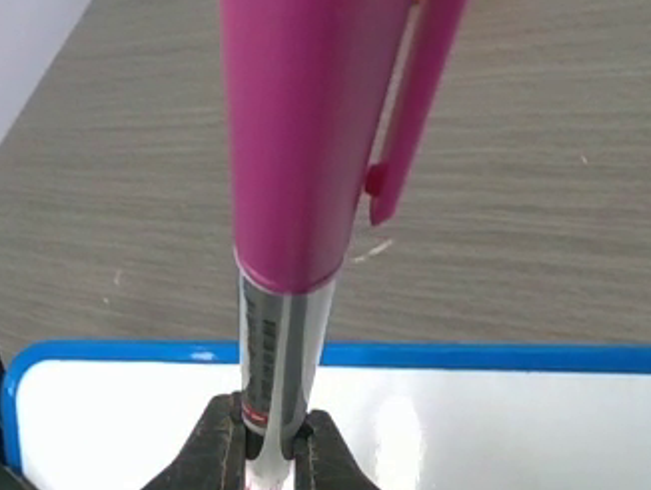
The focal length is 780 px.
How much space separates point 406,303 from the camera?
1.284ft

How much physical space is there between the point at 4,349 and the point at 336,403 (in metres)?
0.401

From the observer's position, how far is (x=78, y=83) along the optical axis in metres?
0.682

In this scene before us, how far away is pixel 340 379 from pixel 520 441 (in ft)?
0.148

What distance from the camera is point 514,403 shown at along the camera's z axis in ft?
0.585

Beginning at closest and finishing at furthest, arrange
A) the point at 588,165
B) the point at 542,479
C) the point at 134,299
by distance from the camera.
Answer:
the point at 542,479 < the point at 588,165 < the point at 134,299

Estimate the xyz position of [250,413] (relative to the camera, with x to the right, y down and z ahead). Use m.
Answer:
(-0.012, 0.026, 0.120)

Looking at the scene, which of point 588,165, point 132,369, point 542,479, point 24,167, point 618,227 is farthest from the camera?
point 24,167

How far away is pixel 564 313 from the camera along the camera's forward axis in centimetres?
34.8

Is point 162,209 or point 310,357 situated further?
point 162,209

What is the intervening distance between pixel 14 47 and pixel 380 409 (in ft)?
2.260

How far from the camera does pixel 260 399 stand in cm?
11.3

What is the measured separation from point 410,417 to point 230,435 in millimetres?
75

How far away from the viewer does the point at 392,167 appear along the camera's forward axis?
7.5 centimetres

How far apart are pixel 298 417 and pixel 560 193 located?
0.968ft

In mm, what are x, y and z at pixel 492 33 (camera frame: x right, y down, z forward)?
(96, -121, 471)

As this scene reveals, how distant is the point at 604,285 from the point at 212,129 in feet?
0.988

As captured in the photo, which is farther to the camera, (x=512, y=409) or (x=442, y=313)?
(x=442, y=313)

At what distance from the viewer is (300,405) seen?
0.381ft

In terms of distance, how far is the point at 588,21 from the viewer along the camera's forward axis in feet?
1.446

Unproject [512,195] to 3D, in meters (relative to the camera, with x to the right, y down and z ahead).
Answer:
(0.092, -0.024, 0.399)

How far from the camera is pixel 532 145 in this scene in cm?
41.1

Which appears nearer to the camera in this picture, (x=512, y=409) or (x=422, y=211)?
(x=512, y=409)
